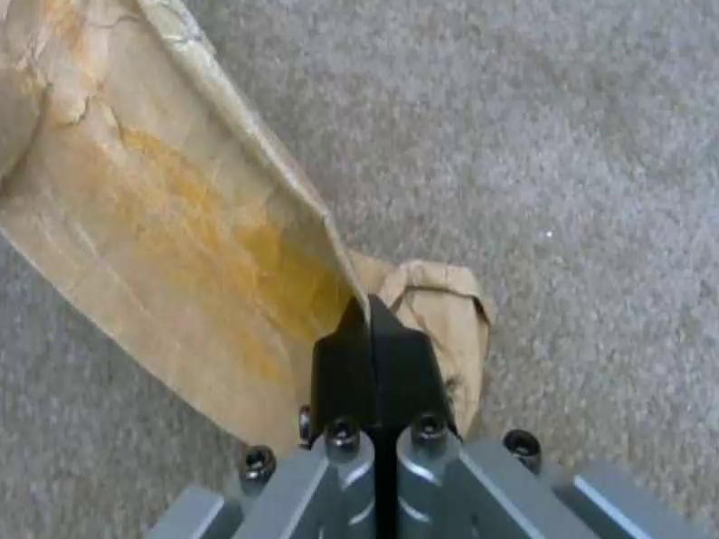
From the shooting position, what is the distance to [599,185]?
0.625 ft

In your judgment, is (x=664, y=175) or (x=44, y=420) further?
(x=664, y=175)

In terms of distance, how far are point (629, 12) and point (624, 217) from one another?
0.105 meters

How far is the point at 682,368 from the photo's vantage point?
16.2 centimetres

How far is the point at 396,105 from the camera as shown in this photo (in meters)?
0.194

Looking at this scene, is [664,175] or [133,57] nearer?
[133,57]

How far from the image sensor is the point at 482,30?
219 mm

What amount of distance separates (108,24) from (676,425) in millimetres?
202

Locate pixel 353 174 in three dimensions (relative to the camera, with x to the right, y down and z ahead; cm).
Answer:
(-0.3, -2.8, 17.9)

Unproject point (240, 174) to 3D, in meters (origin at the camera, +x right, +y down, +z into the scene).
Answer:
(-0.035, -0.021, 0.128)

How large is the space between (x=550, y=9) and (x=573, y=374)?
0.148 m

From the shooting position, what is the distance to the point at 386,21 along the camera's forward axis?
8.39 inches

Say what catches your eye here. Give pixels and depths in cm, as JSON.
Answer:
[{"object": "paper", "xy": [152, 214], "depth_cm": 12.7}]

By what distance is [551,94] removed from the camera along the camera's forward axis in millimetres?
208

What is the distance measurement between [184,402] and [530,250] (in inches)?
5.11

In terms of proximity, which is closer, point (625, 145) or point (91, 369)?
point (91, 369)

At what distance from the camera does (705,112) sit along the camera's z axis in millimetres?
216

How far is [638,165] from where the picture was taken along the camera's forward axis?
0.649 feet
